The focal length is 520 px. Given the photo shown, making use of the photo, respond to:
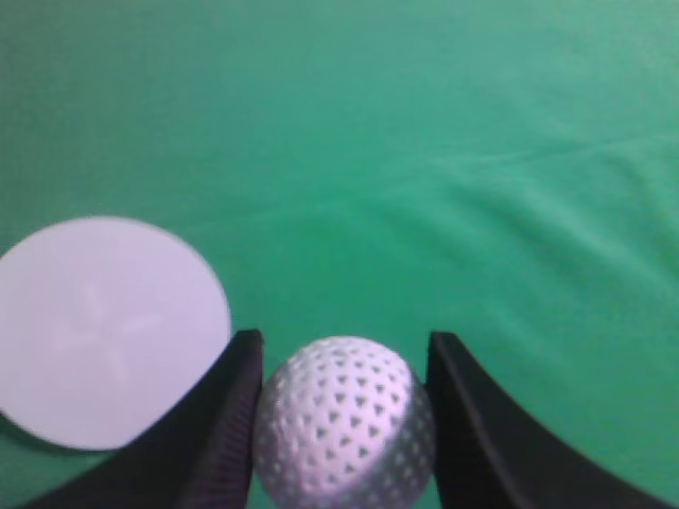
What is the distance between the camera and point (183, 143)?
0.27 meters

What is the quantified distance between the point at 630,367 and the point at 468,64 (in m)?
0.19

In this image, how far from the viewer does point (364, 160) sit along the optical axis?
0.28 meters

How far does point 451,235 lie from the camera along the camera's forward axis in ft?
0.92

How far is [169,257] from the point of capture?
26.4cm

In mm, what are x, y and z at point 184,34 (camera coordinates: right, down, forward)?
(-79, -103, 268)

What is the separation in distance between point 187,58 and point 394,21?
10.9cm

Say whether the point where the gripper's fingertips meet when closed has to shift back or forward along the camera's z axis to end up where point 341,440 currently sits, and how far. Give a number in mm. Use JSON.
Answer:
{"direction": "back", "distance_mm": 23}

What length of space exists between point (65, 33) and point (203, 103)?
0.07 metres

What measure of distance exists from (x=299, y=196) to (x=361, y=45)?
0.09 m

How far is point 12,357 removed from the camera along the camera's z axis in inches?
9.92

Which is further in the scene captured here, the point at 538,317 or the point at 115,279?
the point at 538,317

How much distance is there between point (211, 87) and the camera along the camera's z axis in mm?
270

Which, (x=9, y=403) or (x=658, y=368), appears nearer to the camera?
(x=9, y=403)

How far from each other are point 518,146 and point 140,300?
213 mm

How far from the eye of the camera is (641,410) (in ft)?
0.96

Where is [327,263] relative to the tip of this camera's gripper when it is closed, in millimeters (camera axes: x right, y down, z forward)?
(-9, -17, 156)

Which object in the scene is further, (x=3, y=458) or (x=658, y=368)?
(x=658, y=368)

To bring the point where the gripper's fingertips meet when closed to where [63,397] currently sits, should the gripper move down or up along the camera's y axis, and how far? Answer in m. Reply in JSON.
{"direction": "down", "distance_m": 0.047}

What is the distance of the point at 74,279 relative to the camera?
0.26 metres

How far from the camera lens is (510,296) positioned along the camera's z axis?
284mm

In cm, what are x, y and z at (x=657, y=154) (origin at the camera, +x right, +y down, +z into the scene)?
(17.3, -4.5, 28.8)

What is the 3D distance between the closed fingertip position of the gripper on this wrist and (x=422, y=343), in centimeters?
16.9

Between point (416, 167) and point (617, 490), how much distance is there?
0.737 ft

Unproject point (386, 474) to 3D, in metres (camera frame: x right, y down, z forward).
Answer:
(0.009, 0.044, 0.097)
